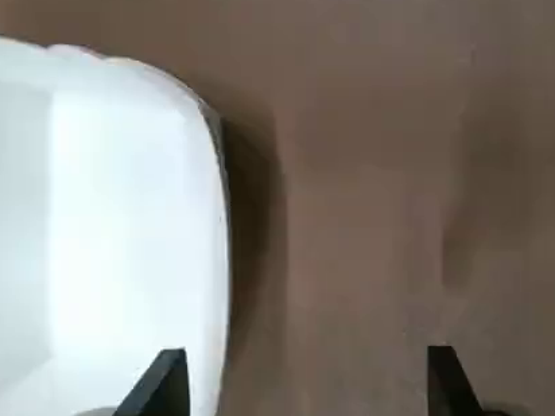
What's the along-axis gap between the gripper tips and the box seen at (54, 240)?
5.0 centimeters
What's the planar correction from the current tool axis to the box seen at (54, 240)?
10.3 centimeters left, 2.4 centimeters up
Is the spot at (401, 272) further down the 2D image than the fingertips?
no
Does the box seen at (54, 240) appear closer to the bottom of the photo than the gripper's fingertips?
no
